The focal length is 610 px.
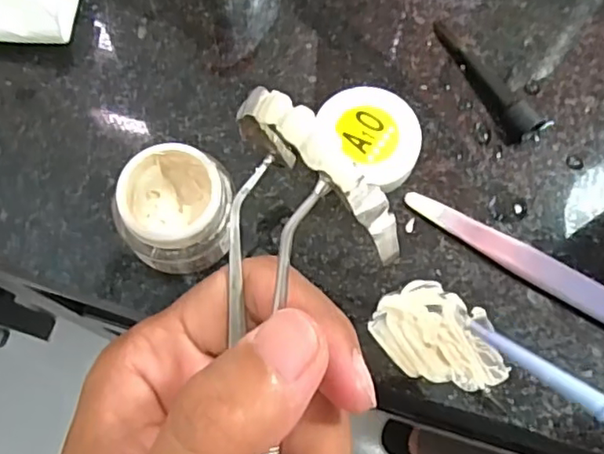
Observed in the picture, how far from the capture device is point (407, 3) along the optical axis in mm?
204

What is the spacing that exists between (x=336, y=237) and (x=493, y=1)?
0.100 metres

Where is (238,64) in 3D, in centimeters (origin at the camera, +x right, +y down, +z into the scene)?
(-2.0, -5.3, 19.7)

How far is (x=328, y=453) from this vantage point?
0.136 m

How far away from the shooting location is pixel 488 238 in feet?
0.578

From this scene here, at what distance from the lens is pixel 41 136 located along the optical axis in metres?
0.188

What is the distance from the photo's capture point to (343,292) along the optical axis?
0.174 metres

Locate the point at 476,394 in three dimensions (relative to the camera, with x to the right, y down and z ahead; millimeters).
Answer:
(48, 46, 166)

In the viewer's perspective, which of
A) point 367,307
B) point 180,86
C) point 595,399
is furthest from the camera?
point 180,86

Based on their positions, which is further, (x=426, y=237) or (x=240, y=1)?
(x=240, y=1)

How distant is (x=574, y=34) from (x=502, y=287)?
91 millimetres

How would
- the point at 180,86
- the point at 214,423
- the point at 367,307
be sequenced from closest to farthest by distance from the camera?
the point at 214,423
the point at 367,307
the point at 180,86

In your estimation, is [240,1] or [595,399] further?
[240,1]

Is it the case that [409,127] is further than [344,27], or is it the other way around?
[344,27]

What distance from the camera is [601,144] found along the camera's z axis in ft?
0.620

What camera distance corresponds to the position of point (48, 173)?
0.184 metres

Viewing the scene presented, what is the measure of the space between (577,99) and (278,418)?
14.4 centimetres

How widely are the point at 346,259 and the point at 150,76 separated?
0.086 metres

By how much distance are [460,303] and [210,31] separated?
0.386 feet

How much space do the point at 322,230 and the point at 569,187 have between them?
3.01 inches

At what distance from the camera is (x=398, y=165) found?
6.97 inches

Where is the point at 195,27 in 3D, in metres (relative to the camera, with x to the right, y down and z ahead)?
(-0.035, -0.066, 0.201)

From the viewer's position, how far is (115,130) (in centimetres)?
18.8
